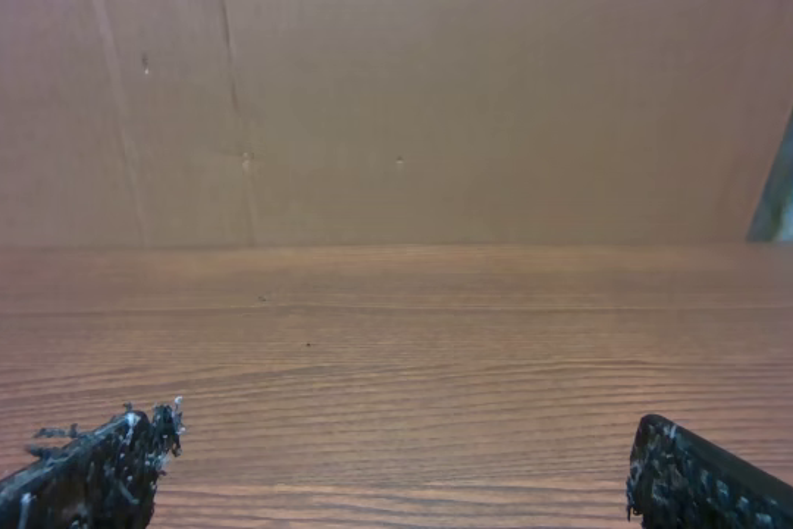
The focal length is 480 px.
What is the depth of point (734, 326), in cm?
46.2
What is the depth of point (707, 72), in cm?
55.7
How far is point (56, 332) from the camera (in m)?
0.455
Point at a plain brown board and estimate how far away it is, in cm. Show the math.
Location: (476, 119)
Endpoints: (247, 122), (784, 122)
Size in pixels = 784 - 247 = 537 px
Real size ≈ 66.0 cm
Distance from the camera = focal length * real size / size in pixels = 480 * 66.0 / 537 = 59.0 cm
